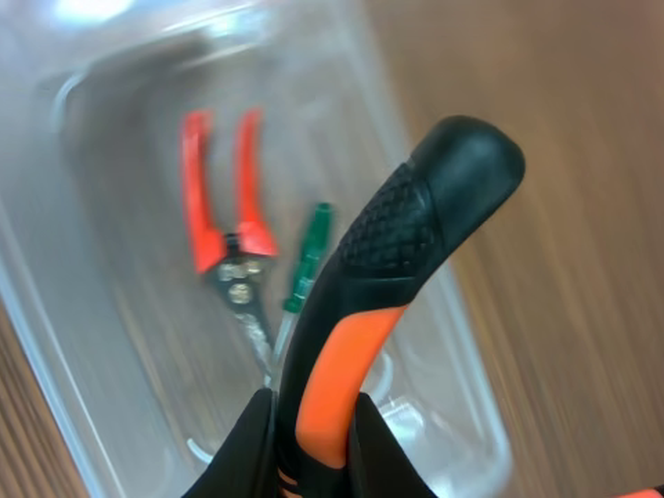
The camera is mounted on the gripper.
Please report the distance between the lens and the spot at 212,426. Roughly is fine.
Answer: The camera is 12 inches from the spot at 212,426.
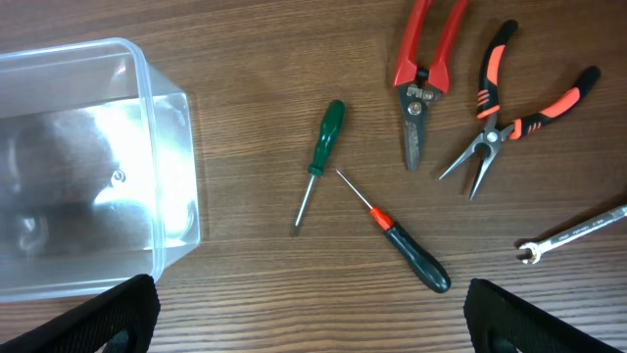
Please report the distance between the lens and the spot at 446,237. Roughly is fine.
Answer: The camera is 12 inches from the spot at 446,237.
